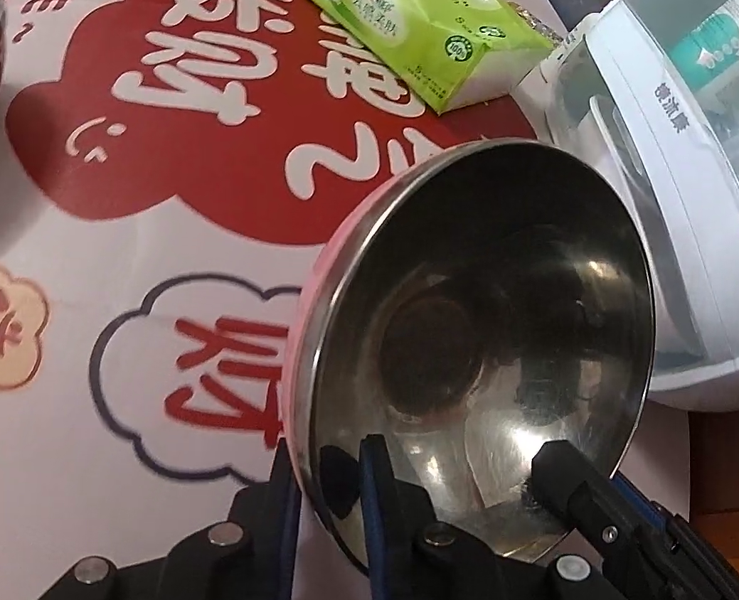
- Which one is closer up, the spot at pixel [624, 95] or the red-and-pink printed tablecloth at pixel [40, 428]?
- The red-and-pink printed tablecloth at pixel [40, 428].
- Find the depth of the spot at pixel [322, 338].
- 8.6 centimetres.
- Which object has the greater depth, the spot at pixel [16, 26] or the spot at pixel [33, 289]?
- The spot at pixel [16, 26].
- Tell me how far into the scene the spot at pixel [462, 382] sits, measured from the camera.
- 15.3 centimetres.
